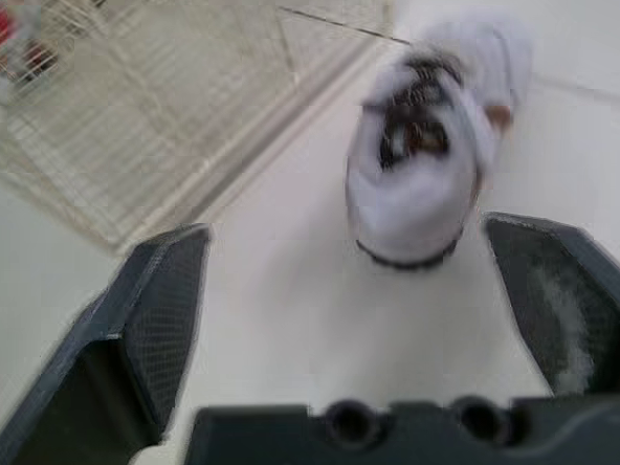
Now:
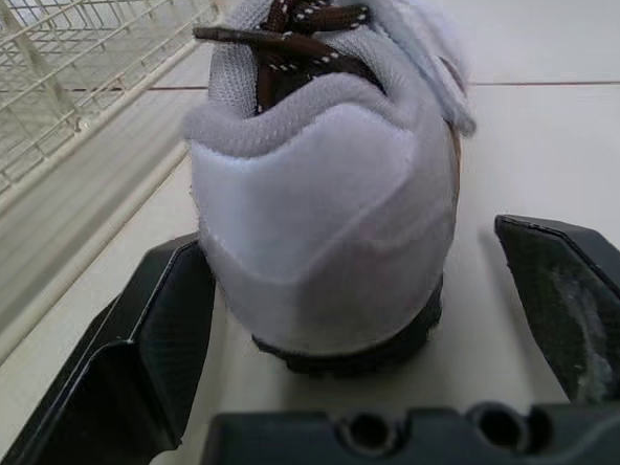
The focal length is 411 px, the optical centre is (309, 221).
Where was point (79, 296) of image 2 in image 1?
[282, 186]
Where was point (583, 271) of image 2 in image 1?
on the gripper
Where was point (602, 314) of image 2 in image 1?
on the gripper
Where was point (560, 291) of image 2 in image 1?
on the gripper
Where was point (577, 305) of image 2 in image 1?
on the gripper
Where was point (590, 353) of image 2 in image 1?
on the gripper
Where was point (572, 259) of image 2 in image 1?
on the gripper
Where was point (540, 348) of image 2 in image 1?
on the gripper
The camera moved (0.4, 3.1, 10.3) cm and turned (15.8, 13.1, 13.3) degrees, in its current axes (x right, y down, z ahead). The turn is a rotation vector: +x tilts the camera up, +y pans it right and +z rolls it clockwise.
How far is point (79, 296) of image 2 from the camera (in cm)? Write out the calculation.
Same point in image 1: (282, 186)
Lens distortion: small
Corrected for the turn = (282, 186) rotated by (-15.8, -13.1, -13.3) degrees = (189, 320)
Disparity in x = 189 - 79 = 110 px
Pixels from centre = 189 - 309 = -120 px
Depth = (focal length · move right - pixels from centre · move ahead) / disparity = (411 · 0.4 - (-120) · 10.3) / 110 = (164.4 - (-1236)) / 110 = 1400.4 / 110 = 12.7 cm
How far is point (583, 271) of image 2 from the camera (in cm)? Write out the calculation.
Same point in image 1: it moves with the camera, so can't triangulate
Depth ≈ 6.8 cm
